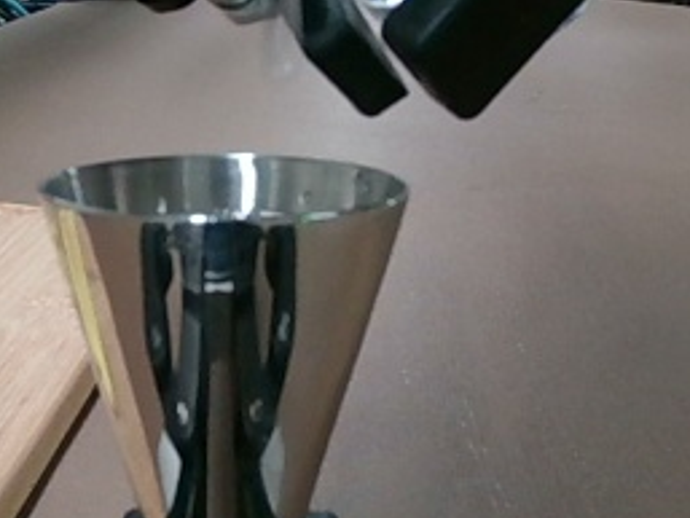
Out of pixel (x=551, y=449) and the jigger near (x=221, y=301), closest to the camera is the jigger near (x=221, y=301).
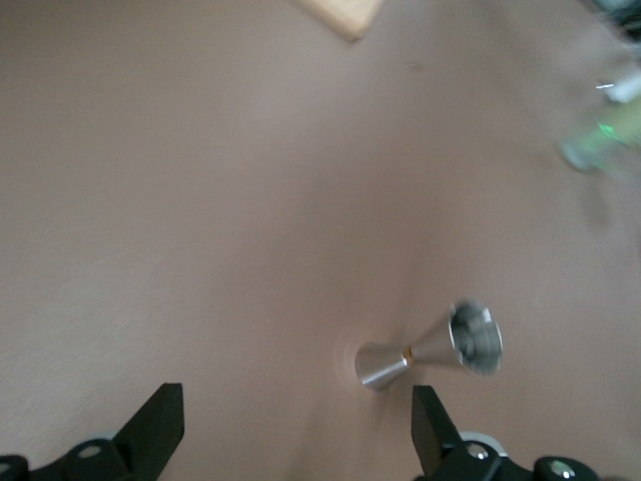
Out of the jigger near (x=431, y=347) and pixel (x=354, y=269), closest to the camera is the jigger near (x=431, y=347).
